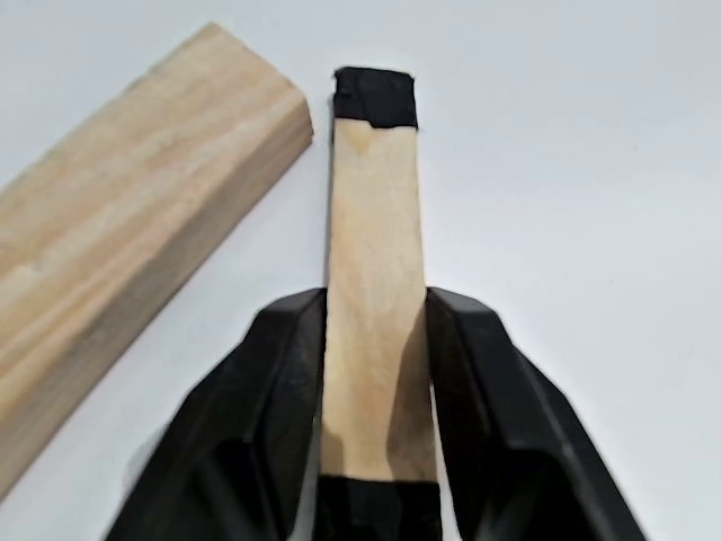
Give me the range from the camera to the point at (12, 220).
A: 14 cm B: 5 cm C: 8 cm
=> C
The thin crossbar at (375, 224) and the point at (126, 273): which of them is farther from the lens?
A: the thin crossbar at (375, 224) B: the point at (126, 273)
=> A
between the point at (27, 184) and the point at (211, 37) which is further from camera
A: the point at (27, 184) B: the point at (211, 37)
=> B
